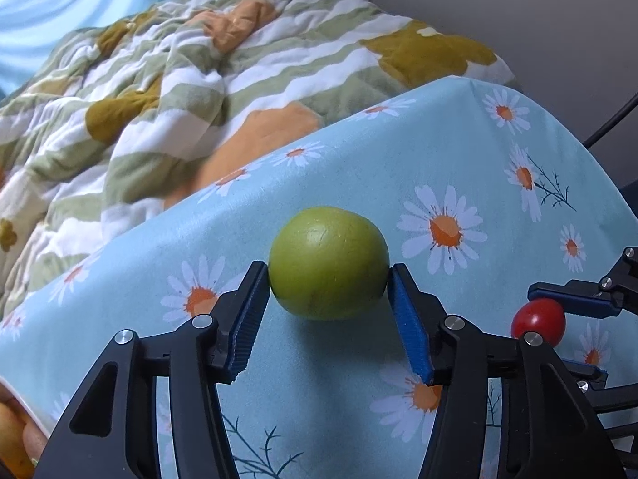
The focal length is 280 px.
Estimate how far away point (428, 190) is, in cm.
17.5
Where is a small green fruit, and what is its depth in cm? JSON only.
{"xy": [328, 259], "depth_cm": 9.9}
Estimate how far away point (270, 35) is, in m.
0.56
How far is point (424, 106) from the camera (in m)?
0.21
